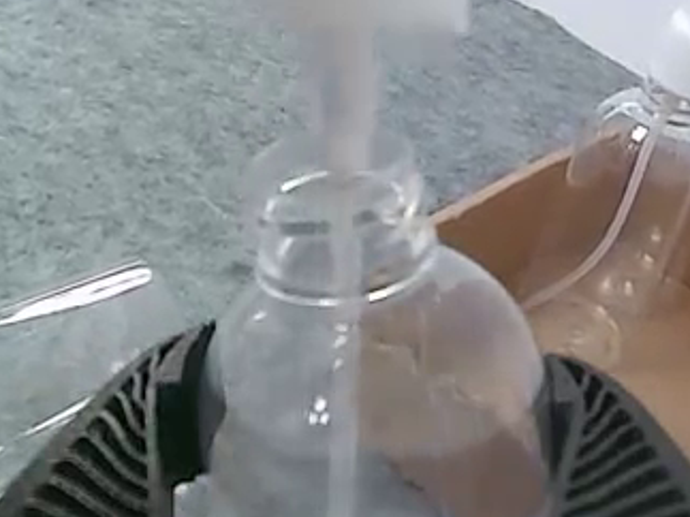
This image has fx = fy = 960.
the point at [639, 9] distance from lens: 485 mm
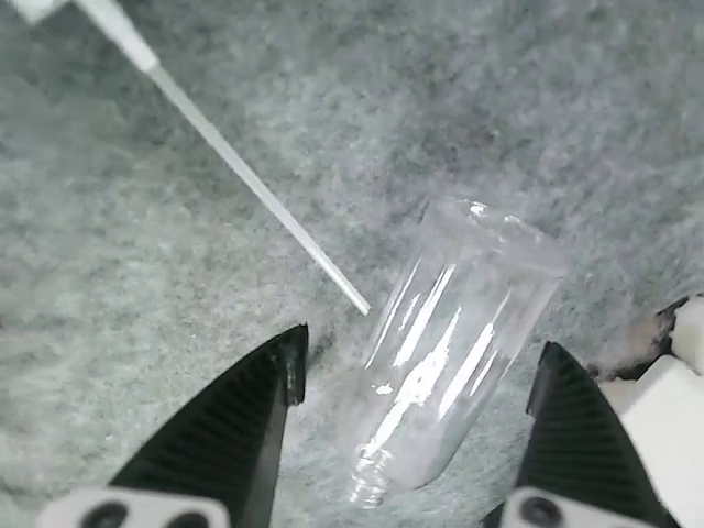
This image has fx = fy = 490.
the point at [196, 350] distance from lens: 164 mm
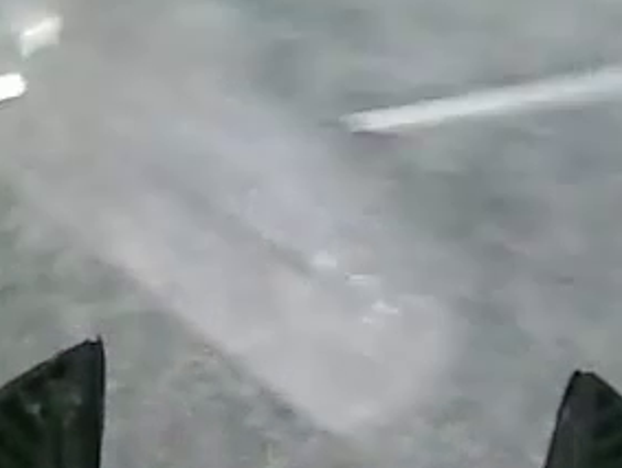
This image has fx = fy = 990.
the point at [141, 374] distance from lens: 227 mm
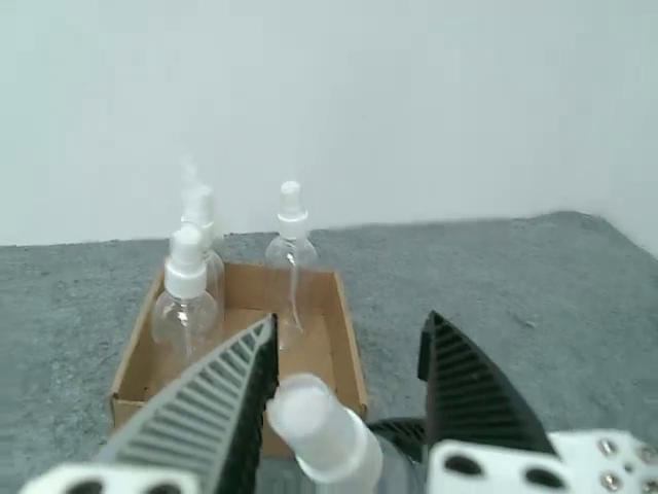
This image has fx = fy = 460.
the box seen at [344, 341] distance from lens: 383 mm
